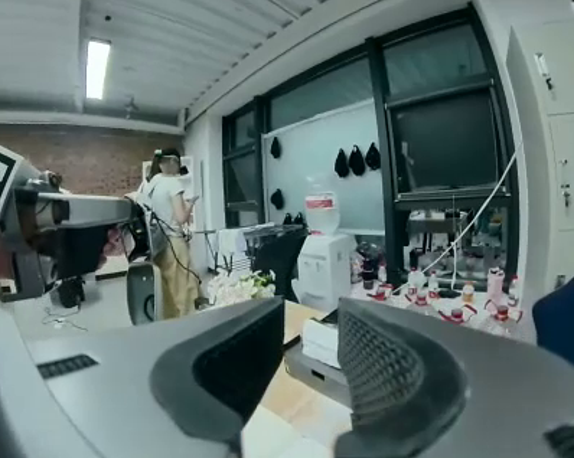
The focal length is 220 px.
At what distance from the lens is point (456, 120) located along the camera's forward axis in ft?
4.072

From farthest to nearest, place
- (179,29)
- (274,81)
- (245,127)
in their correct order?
(245,127)
(274,81)
(179,29)

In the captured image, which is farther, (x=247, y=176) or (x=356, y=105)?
(x=247, y=176)

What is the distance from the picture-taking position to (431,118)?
4.483 feet

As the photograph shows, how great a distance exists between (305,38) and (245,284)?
2183 millimetres

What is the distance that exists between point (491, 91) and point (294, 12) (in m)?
1.846

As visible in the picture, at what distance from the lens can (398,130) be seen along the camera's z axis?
1.582m

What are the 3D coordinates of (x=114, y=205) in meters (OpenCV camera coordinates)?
(-0.193, -0.020, 0.213)

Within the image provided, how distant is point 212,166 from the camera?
3445 mm

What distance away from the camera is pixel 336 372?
15.66 inches

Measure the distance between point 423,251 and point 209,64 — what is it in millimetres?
3217

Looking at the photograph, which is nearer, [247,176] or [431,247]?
[431,247]

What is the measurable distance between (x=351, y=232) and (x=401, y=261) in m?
0.548

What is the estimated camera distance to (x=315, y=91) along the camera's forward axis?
2.148 meters

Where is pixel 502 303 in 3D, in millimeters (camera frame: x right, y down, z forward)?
(1205, 484, 901)

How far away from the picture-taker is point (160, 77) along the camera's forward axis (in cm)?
237.8

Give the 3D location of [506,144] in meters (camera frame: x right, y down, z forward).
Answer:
(1.442, -0.504, 0.946)

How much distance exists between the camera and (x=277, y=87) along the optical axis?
2445mm

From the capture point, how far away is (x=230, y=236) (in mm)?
1830

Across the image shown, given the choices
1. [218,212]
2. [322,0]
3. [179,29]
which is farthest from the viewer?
[218,212]

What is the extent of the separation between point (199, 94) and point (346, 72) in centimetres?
245.8

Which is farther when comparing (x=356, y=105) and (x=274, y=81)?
(x=274, y=81)

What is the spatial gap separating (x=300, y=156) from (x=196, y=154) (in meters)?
2.243
